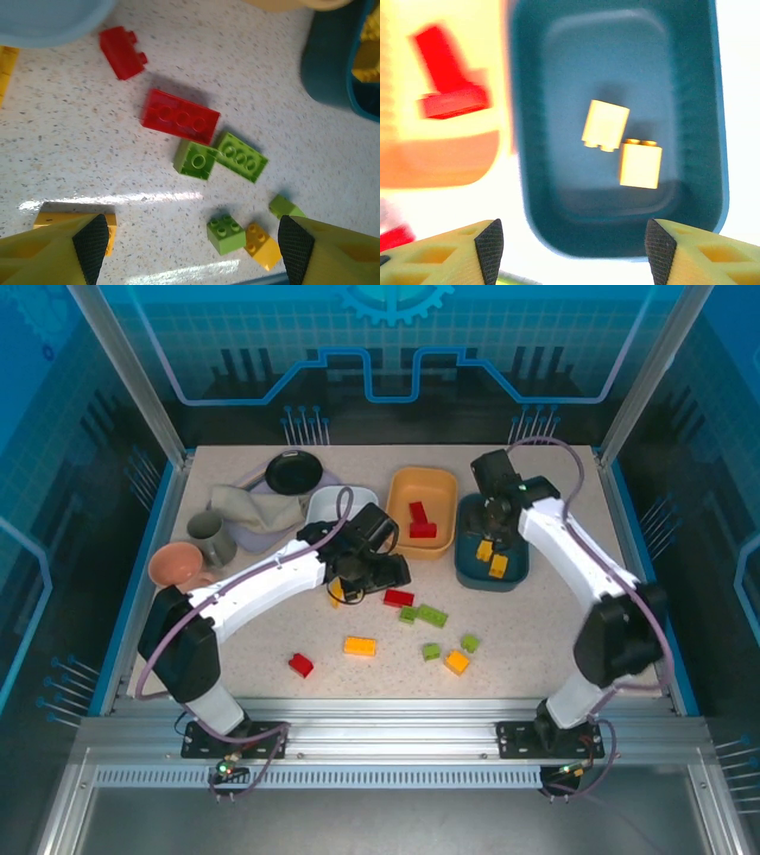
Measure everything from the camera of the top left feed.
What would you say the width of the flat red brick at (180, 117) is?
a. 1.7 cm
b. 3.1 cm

b

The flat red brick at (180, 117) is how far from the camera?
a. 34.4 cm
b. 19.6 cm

b

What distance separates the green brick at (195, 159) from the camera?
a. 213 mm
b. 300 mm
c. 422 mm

a

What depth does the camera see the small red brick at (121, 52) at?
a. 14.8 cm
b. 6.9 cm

a

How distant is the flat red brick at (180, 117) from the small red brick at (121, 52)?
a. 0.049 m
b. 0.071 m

b

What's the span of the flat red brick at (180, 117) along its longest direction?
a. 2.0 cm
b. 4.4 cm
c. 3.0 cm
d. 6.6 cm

d

